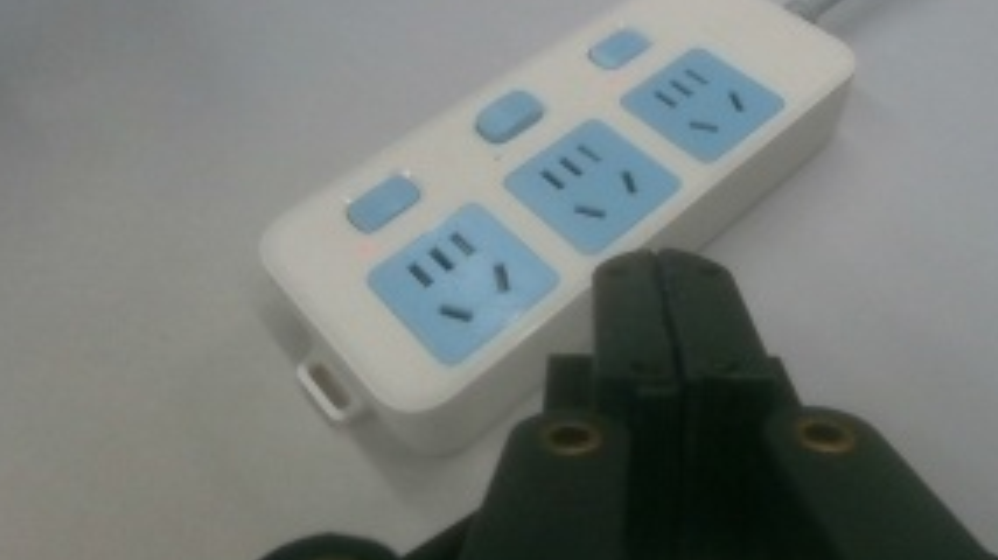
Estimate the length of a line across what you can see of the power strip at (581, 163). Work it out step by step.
Real size: about 17.5 cm
Endpoints: (305, 385), (778, 7)
Size in the image = sqrt((778 - 305)^2 + (385 - 7)^2) = 605 px
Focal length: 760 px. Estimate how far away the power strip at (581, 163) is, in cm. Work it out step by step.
Distance from the camera = focal length * real size / size in the image = 760 * 17.5 / 605 = 22.0 cm
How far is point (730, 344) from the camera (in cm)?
8.7
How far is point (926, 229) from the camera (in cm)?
22.1
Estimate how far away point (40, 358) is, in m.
0.20
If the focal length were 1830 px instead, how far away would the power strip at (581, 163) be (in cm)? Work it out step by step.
Distance from the camera = focal length * real size / size in the image = 1830 * 17.5 / 605 = 52.9 cm
